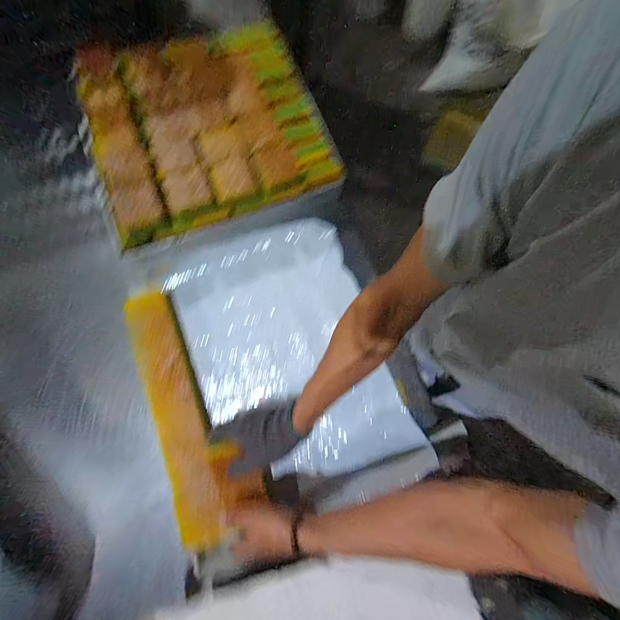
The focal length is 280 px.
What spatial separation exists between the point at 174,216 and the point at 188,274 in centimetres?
11.1

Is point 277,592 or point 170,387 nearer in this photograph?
point 277,592

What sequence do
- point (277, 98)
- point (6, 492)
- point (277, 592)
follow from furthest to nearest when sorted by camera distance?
point (277, 98) → point (6, 492) → point (277, 592)

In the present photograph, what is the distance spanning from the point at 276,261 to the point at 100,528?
21.32 inches

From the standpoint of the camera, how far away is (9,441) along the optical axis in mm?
469

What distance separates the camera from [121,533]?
0.458 m

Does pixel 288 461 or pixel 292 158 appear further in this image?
pixel 292 158

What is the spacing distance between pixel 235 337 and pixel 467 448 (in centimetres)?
45.1

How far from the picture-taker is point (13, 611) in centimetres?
34.4

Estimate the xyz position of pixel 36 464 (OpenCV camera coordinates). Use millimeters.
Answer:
(-459, 260, 471)

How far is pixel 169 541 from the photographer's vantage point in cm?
47.3

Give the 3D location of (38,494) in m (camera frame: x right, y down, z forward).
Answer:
(-0.434, 0.295, 0.449)

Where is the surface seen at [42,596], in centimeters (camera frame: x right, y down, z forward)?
(-34.7, 37.2, 36.5)

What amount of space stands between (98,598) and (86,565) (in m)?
0.051

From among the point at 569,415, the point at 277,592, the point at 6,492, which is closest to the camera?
the point at 569,415

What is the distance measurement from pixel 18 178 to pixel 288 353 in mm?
658

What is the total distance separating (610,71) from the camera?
130 mm

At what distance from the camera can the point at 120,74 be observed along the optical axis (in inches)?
21.18

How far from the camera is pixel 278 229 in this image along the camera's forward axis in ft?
1.845

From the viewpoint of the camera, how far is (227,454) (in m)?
0.464

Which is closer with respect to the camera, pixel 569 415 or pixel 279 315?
pixel 569 415

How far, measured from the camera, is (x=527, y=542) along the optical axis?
252mm

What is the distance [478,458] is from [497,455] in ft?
0.092
